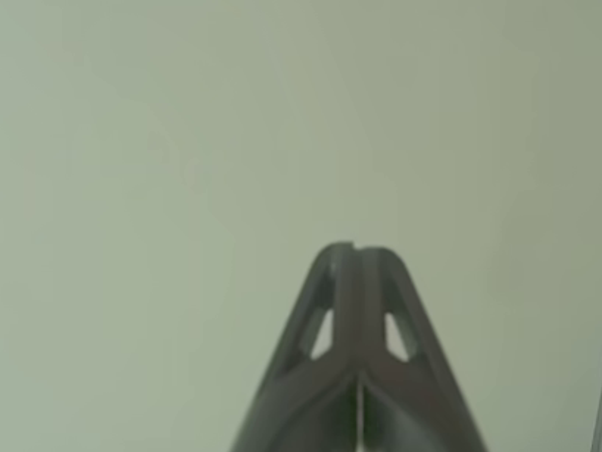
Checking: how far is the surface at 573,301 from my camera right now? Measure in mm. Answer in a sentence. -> The surface at 573,301 sits 974 millimeters from the camera.
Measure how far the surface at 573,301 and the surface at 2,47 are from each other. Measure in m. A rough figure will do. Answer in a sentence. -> The distance separating the surface at 573,301 and the surface at 2,47 is roughly 0.78 meters.
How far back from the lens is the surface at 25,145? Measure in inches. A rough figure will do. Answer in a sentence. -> In camera coordinates, the surface at 25,145 has a depth of 34 inches.
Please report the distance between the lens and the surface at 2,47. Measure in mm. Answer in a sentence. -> The estimated depth of the surface at 2,47 from the camera is 807 millimeters.
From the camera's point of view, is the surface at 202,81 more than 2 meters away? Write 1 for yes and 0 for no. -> 0
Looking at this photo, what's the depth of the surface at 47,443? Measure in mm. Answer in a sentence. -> The surface at 47,443 lies at roughly 1075 millimeters from the camera.
